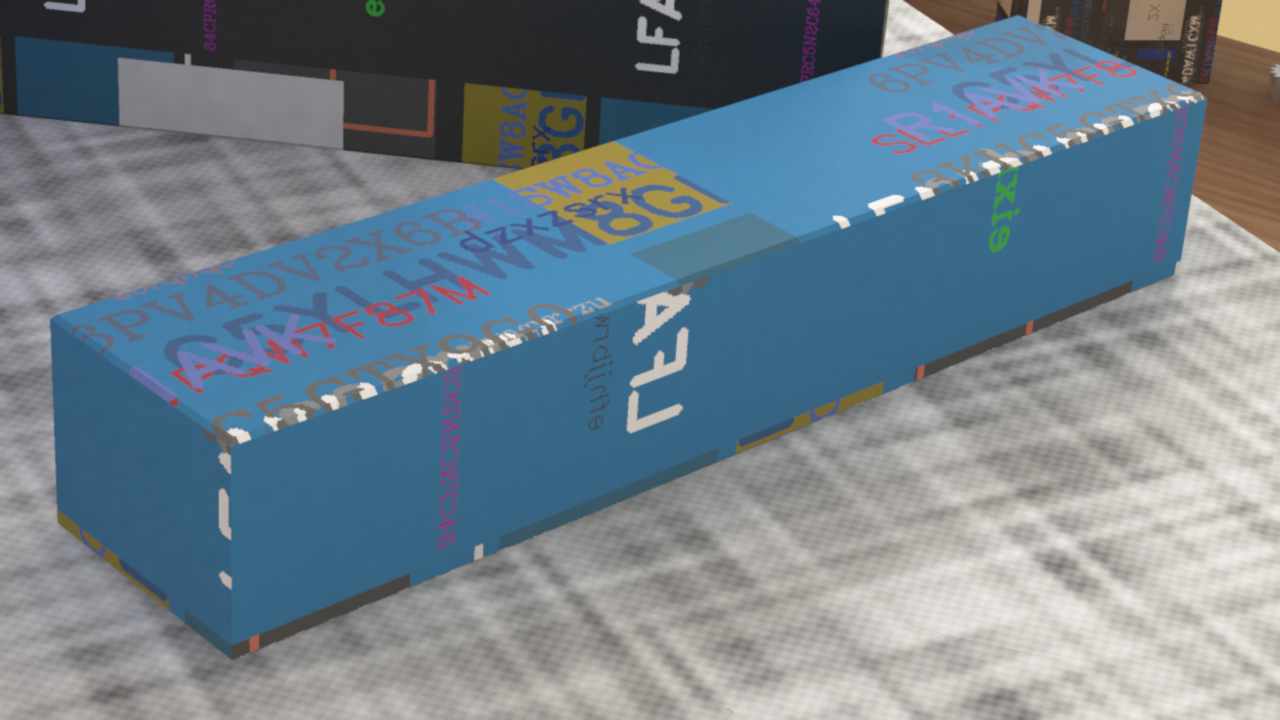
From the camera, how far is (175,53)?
56.5cm

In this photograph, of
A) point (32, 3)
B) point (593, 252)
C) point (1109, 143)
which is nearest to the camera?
point (593, 252)

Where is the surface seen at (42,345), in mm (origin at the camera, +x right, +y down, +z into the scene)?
(-99, -2, 497)

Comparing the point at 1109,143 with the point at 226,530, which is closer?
the point at 226,530

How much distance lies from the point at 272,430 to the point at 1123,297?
0.189 m

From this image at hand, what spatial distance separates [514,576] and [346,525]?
0.104ft

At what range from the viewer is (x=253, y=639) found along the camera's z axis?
420 mm

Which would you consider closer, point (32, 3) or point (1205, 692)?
point (1205, 692)

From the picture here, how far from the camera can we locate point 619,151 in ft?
1.613

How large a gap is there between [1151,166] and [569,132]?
0.360 ft

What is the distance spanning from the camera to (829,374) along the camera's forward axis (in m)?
0.486

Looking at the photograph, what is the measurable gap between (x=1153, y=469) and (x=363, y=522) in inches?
5.30

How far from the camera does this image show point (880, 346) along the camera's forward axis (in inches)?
19.38

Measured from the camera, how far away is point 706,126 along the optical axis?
0.503 metres

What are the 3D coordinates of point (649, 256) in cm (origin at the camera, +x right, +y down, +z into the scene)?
(0.1, -1.6, 45.9)

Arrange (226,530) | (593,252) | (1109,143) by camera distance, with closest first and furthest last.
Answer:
(226,530)
(593,252)
(1109,143)

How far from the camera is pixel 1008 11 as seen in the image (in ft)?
6.179

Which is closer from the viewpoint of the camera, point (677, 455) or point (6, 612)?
point (6, 612)

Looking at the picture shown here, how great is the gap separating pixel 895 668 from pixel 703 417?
59 millimetres

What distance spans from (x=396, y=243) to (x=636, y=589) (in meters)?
0.065

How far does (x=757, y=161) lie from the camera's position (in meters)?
0.492

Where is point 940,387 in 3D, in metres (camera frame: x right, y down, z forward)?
(0.050, 0.005, 0.503)

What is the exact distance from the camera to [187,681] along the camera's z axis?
415 mm
